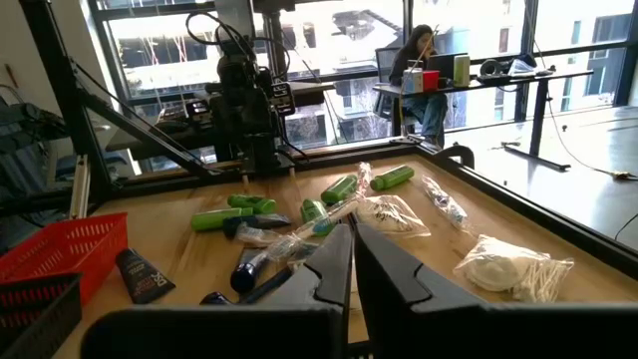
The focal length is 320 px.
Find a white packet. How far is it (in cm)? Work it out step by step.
Position in the image: (384, 210)
Edges: (357, 209), (420, 219)
Span in pixels = sqrt((420 - 357)**2 + (219 - 209)**2) = 64 px
Physical span ~ 9.3 cm
Depth = focal length * physical span / span in pixels = 320 * 9.3 / 64 = 46.5 cm
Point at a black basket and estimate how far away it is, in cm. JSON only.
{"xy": [41, 299], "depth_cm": 34.3}
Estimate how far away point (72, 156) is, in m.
2.633
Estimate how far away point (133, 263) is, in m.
0.410
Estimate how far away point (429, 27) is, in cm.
288.2
